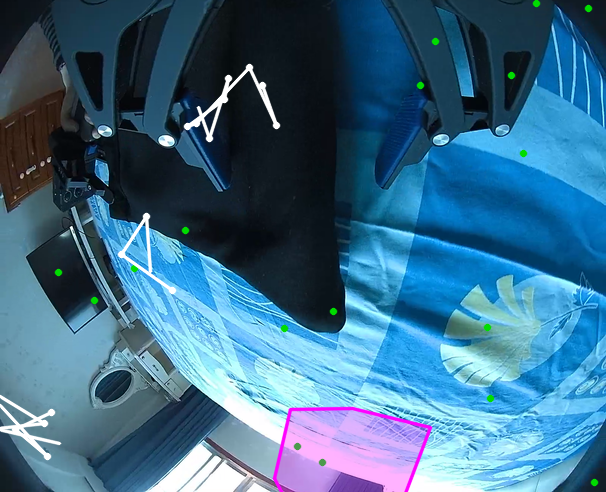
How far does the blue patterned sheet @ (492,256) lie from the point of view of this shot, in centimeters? 11.0
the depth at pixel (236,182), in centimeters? 15.0
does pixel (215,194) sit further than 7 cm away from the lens yes
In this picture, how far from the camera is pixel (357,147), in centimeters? 12.5
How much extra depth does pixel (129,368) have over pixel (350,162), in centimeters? 182.4
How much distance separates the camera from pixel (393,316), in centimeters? 17.2
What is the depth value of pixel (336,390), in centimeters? 28.5
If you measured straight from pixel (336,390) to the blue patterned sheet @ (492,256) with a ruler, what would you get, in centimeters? 27.3
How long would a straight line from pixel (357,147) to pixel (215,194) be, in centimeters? 11.1
